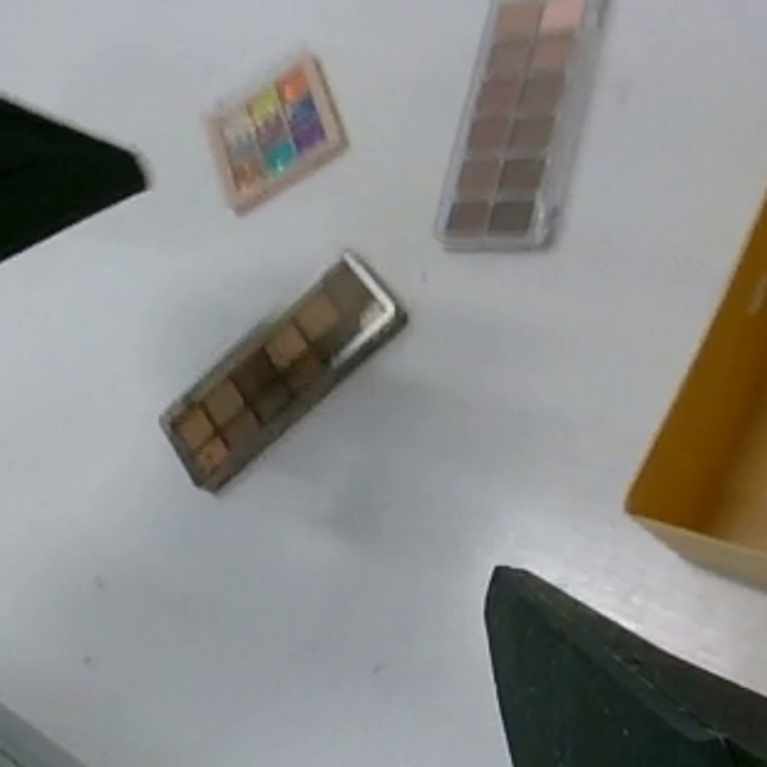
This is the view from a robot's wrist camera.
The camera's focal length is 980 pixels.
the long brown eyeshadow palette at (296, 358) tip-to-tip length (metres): 0.13
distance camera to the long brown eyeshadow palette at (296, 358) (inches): 18
